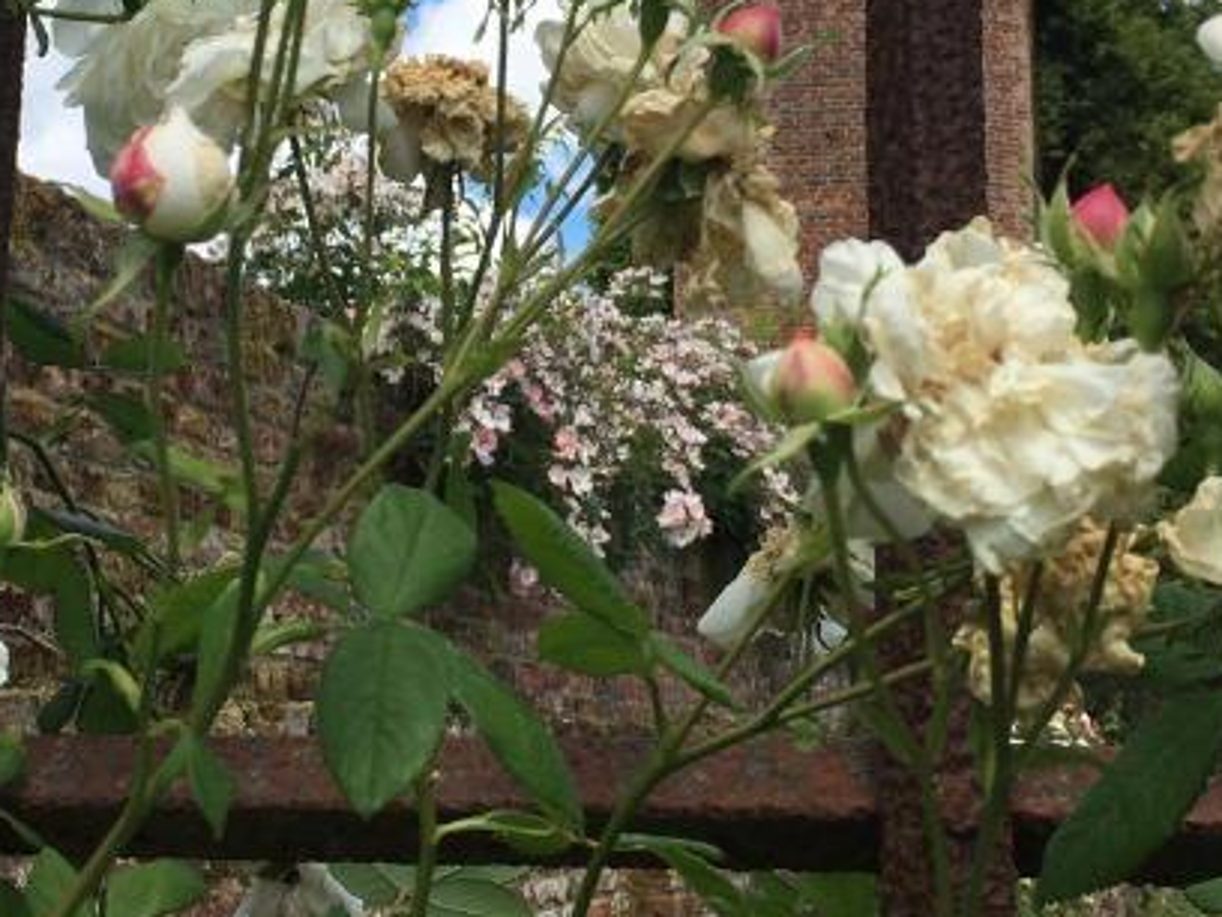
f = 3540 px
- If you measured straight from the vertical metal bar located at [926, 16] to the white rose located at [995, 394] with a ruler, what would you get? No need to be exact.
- 11 cm
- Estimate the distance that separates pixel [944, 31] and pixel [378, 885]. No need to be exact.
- 26 cm
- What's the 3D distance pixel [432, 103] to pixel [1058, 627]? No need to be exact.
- 21 cm
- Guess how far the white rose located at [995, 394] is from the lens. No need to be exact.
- 85 cm
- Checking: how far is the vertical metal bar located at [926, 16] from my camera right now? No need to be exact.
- 91 cm
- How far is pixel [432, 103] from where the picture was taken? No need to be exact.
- 91 cm
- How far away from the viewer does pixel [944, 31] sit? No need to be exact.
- 91 cm
